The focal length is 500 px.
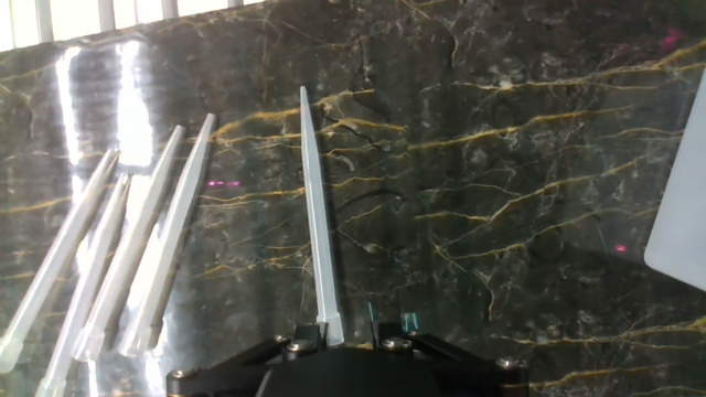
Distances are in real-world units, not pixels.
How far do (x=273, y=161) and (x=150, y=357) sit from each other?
141mm

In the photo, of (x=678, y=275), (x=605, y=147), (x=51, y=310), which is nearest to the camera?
(x=678, y=275)

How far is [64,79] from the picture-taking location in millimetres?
303

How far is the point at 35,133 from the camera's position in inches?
12.01

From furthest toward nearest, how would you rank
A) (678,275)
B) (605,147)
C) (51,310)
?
(51,310)
(605,147)
(678,275)

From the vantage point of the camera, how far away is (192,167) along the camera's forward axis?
0.971 ft

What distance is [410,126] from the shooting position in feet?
0.947

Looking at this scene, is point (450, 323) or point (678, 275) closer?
point (678, 275)

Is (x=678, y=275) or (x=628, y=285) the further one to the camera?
(x=628, y=285)

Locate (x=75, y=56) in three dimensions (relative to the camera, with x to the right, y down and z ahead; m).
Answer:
(-0.169, -0.083, 0.302)

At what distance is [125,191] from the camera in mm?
301

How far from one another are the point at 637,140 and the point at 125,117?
29.7cm

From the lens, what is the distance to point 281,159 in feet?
0.966

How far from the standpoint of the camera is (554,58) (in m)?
0.282

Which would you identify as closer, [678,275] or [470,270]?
[678,275]

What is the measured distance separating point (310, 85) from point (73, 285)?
0.619 feet

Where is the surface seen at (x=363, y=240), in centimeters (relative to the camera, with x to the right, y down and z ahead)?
(0.4, 2.8, 29.3)

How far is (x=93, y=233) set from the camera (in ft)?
0.995

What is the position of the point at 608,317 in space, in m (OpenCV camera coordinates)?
(0.143, 0.070, 0.284)

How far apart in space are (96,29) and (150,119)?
64 mm

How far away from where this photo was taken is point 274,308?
298mm

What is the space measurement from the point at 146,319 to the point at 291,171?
12.6 cm

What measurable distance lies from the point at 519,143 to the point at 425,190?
5.9 centimetres
